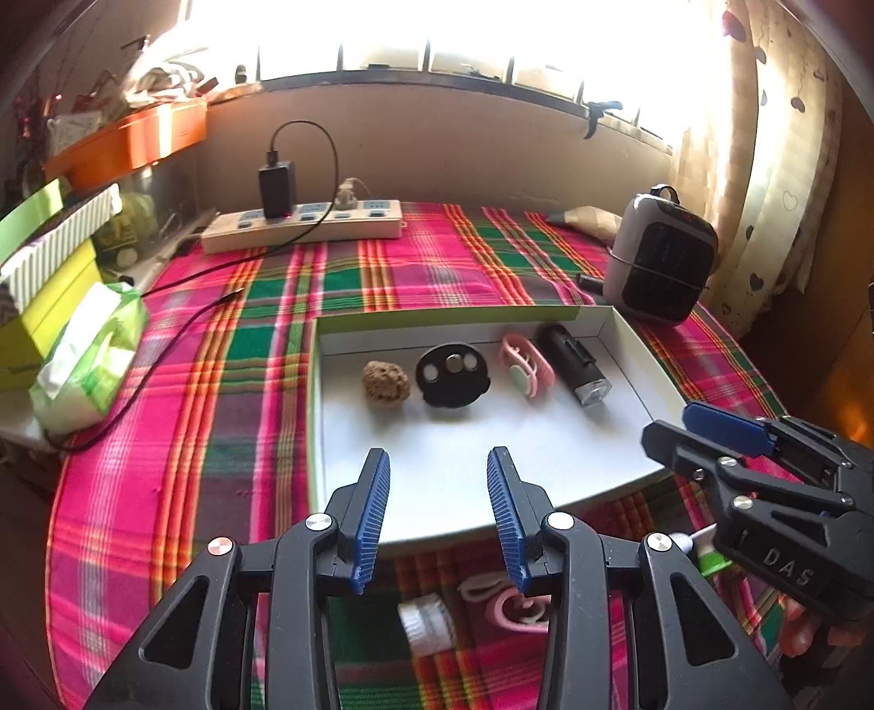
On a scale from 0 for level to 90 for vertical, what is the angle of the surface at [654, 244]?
around 84 degrees
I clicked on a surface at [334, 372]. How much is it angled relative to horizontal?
around 1 degree
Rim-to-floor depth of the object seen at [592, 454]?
around 32 millimeters
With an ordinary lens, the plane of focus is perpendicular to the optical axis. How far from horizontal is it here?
around 46 degrees
